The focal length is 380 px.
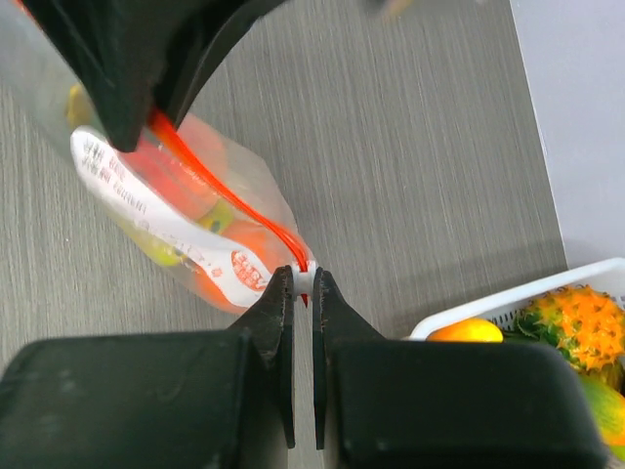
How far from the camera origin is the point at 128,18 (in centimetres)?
9.5

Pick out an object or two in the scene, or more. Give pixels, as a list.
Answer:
- white label (146, 210)

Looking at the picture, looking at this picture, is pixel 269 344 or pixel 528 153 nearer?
pixel 269 344

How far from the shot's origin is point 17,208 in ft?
1.125

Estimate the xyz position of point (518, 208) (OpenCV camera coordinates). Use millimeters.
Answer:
(296, -37, 552)

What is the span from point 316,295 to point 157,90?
103 mm

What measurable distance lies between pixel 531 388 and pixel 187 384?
3.0 cm

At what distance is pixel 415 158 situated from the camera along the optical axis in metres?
0.503

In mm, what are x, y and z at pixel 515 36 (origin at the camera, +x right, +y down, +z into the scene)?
(324, -318, 609)

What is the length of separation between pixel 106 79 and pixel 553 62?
640mm

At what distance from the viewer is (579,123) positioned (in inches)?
21.08

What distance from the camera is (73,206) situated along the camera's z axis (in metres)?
0.359

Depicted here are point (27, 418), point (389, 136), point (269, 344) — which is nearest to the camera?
point (27, 418)

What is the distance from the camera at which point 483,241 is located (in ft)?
1.709

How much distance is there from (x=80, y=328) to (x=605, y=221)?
643mm

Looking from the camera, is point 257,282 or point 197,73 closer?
point 197,73

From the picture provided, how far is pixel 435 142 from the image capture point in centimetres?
51.9

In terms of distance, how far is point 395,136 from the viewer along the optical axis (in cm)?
49.9
